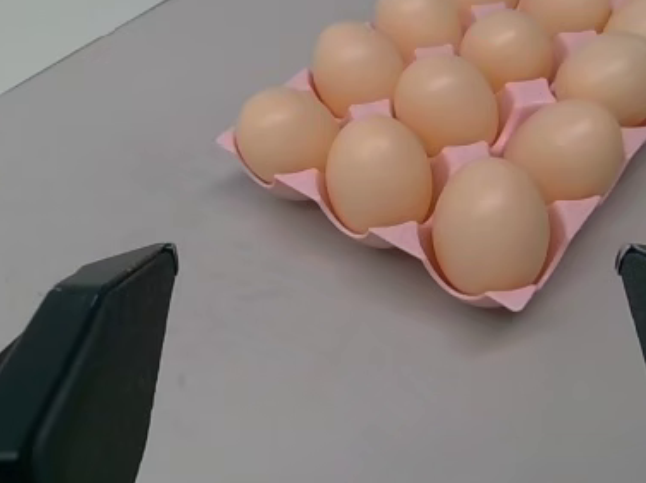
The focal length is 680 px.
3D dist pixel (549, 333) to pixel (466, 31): 13.0 centimeters.
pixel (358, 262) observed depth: 25.5 centimeters.
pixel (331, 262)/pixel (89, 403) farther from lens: Pixel (331, 262).
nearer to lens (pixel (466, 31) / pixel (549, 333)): Pixel (549, 333).
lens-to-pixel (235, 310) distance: 24.2 centimeters.
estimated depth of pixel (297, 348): 22.9 centimeters.
